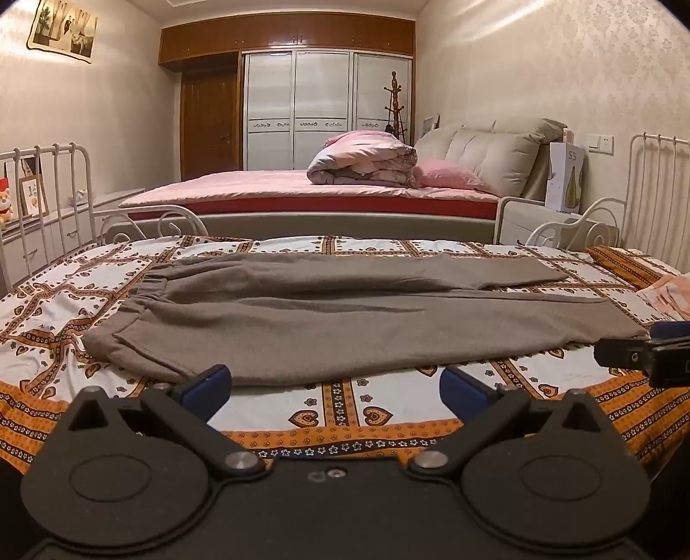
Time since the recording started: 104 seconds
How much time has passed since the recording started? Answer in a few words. 104 seconds
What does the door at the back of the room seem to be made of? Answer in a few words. Brown wood
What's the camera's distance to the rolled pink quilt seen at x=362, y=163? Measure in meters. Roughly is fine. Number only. 1.48
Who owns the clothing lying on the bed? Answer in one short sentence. The photo can't tell us who owns it.
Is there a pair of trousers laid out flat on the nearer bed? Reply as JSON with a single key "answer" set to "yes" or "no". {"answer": "yes"}
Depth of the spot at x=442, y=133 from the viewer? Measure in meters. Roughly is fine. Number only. 2.41
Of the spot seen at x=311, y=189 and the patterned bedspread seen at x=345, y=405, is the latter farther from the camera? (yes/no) No
